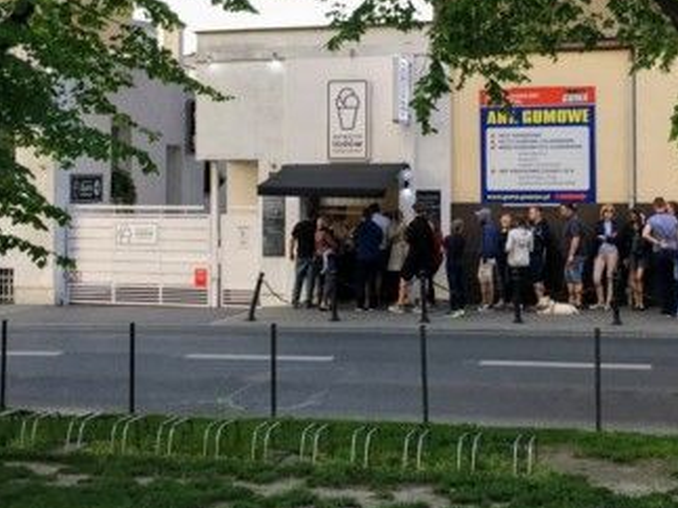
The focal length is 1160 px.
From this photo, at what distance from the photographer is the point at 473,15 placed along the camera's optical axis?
9.96 m

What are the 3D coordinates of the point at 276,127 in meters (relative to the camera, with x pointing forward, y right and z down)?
(24.83, -1.35, -2.72)

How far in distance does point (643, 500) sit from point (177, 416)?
523 cm

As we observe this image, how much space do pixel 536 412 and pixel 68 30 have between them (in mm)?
5942

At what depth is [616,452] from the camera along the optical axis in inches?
349

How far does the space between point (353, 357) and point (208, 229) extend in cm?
952

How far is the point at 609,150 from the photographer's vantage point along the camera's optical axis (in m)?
23.0

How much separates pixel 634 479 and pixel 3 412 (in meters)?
5.98

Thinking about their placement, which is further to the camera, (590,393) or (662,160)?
(662,160)

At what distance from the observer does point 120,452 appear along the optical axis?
920 centimetres

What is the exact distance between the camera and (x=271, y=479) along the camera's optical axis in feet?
27.1

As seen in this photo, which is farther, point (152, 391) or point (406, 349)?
point (406, 349)

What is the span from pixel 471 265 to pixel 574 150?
3122 millimetres

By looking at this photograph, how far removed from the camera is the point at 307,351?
16.6m

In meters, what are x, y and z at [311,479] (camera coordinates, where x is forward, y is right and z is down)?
(8.15, -0.19, 1.58)

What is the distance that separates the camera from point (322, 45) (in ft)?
79.8

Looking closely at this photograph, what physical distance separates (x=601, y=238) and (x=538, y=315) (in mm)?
1988

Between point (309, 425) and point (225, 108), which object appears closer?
point (309, 425)

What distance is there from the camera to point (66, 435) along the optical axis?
32.3 feet

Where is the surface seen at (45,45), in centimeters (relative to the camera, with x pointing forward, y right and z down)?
(976, -247, -175)

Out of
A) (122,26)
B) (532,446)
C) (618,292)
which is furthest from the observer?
(618,292)

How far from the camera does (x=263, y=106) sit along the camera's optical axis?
24936 millimetres

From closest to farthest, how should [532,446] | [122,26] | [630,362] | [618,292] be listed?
1. [532,446]
2. [122,26]
3. [630,362]
4. [618,292]
